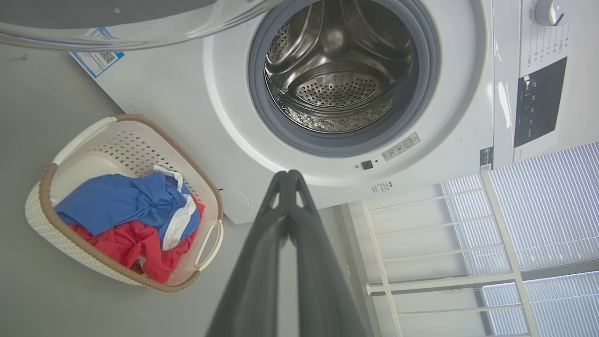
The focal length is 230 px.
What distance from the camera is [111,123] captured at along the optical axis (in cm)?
36.5

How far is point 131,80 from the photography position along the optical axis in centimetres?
45.5

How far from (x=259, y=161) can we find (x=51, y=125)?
401 millimetres

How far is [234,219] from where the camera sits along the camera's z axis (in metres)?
0.733

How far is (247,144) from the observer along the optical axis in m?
0.536

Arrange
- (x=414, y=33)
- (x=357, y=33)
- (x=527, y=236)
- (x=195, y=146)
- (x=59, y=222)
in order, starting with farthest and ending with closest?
(x=527, y=236) → (x=357, y=33) → (x=195, y=146) → (x=414, y=33) → (x=59, y=222)

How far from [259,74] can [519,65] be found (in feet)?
1.471

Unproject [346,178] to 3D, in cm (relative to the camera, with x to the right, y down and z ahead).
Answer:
(12.1, 4.1, 56.9)

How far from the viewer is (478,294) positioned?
161.2cm

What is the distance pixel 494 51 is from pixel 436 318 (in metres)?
2.093

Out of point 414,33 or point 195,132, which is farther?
point 195,132

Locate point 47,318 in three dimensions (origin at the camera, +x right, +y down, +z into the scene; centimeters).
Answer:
(-39.7, 24.9, 33.4)

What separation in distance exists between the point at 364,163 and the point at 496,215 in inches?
68.22

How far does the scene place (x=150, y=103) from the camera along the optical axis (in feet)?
1.589

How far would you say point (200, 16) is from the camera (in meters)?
0.228

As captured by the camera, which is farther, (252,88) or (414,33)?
(252,88)

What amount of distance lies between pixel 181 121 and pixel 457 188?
1980mm

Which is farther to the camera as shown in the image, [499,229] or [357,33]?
[499,229]

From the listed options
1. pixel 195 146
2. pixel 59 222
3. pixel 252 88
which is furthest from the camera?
pixel 195 146

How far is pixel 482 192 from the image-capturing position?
169.5 cm

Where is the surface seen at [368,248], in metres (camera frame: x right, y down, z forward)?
(0.639, 0.782, 2.058)

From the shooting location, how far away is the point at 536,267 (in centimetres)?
147.6

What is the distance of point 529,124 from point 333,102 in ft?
1.814
